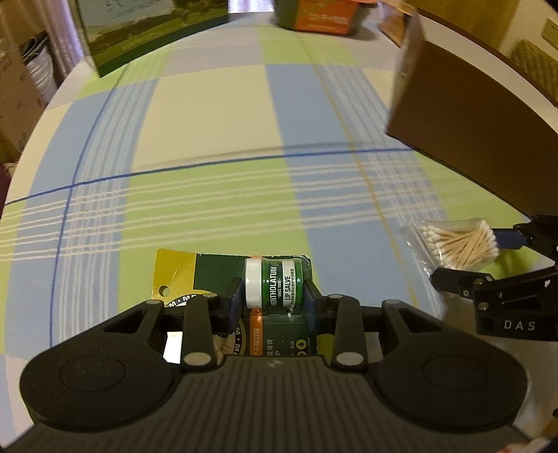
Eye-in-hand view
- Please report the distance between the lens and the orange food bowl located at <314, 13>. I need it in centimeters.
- 33.9 centimeters
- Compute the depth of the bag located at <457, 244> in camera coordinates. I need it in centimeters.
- 17.5 centimeters
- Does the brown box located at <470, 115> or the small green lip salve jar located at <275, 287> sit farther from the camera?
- the brown box
